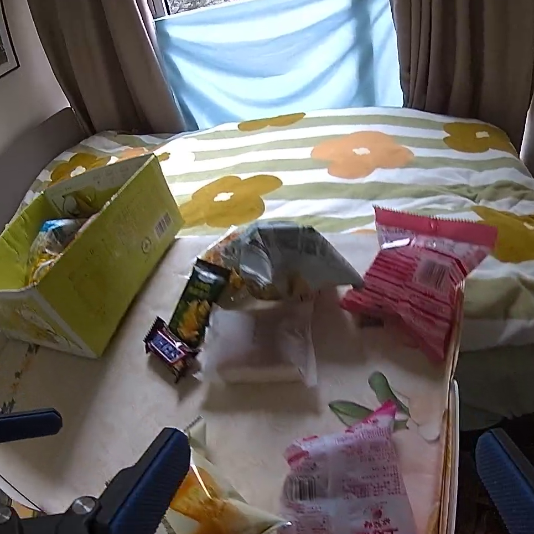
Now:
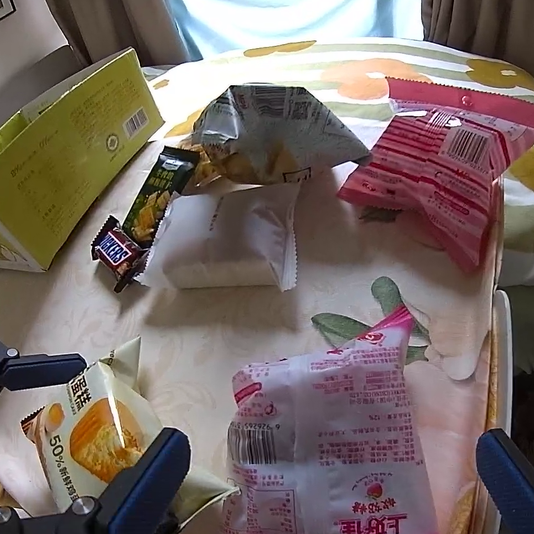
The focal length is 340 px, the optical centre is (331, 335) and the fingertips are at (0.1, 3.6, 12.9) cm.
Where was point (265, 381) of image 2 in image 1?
[310, 450]
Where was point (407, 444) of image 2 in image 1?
[395, 484]
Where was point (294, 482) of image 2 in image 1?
[327, 510]
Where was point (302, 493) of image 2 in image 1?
[332, 517]
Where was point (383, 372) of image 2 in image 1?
[379, 442]
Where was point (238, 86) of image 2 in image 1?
[264, 229]
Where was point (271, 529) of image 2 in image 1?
out of view
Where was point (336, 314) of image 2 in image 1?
[345, 400]
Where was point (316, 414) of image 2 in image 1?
[340, 468]
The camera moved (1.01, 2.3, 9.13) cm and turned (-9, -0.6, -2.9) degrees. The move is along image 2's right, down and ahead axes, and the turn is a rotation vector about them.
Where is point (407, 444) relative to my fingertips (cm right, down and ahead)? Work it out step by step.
Same point in image 1: (395, 484)
Lens distortion: too large to triangulate
Depth by eye ≈ 13.6 cm
Right of the camera ≈ 3.2 cm
Down from the camera ≈ 4.6 cm
From the fingertips = (right, down, depth) - fingertips = (3.2, 4.6, 13.6) - (0.1, 3.6, 12.9) = (3.1, 1.0, 0.7) cm
Would closing now pinch that exact spot? maybe
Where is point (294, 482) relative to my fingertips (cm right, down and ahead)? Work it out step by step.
Same point in image 1: (327, 510)
Lens distortion: too large to triangulate
Depth by eye ≈ 12.9 cm
Right of the camera ≈ -1.5 cm
Down from the camera ≈ 6.0 cm
From the fingertips = (right, down, depth) - fingertips = (-1.5, 6.0, 12.9) - (0.1, 3.6, 12.9) = (-1.6, 2.4, 0.0) cm
Would closing now pinch that exact spot? no
